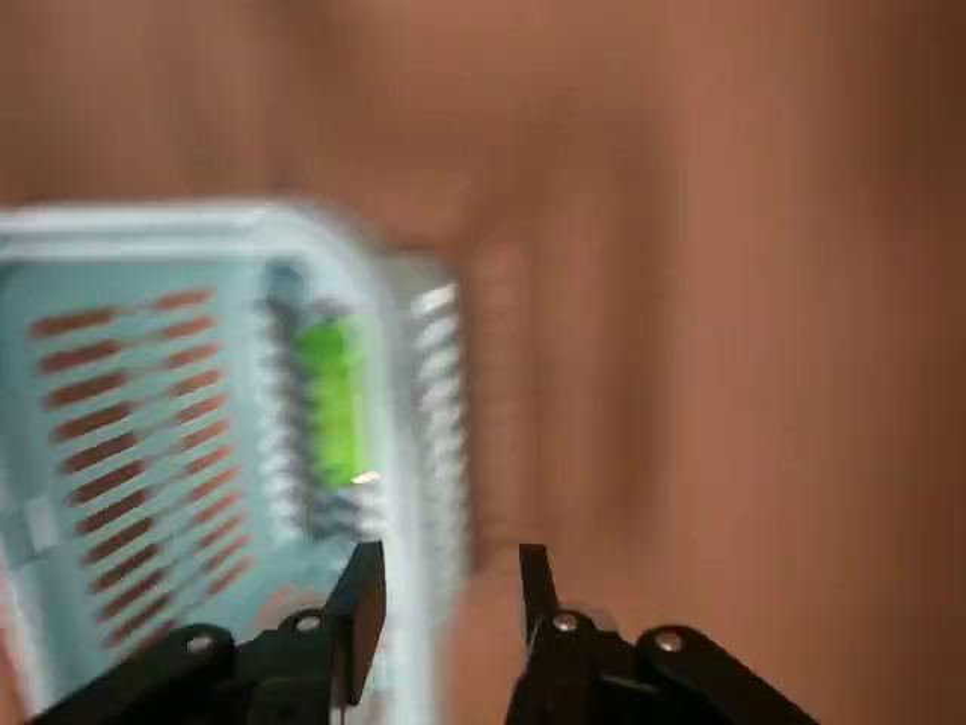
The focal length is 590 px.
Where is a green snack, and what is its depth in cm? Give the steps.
Pixel: (329, 355)
Edge pixels: (324, 321), (347, 485)
Size in the image = √((347 − 324)² + (485 − 321)²) = 166 px
Actual size ≈ 11.7 cm
Depth = focal length × actual size / size in the image = 590 × 11.7 / 166 = 41.6 cm
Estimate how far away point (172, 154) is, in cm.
41.5
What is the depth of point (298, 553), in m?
0.48
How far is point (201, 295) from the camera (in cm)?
39.7
